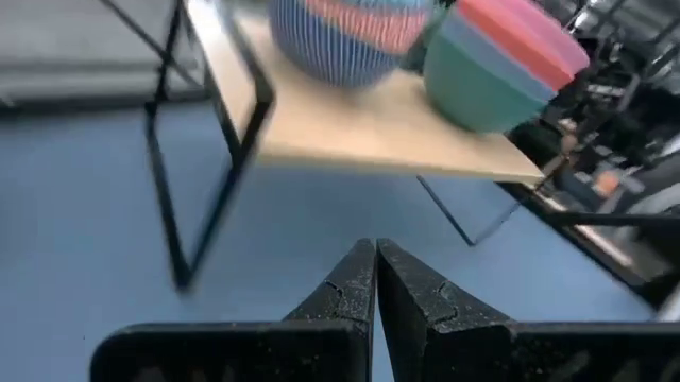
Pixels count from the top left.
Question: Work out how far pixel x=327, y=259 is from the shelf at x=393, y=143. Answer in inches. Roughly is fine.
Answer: Roughly 7 inches in a straight line.

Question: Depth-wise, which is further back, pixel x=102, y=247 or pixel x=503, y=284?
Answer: Pixel x=503, y=284 lies farther out.

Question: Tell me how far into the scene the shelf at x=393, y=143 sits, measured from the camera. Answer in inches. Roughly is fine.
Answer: Looks like 11 inches.

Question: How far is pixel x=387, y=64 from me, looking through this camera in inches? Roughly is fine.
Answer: Estimated at 10 inches.

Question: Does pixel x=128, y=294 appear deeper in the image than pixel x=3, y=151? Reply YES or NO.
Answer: NO.

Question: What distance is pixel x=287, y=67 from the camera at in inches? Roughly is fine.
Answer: The depth is 11 inches.

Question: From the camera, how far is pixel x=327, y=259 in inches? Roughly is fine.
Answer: Maybe 15 inches.

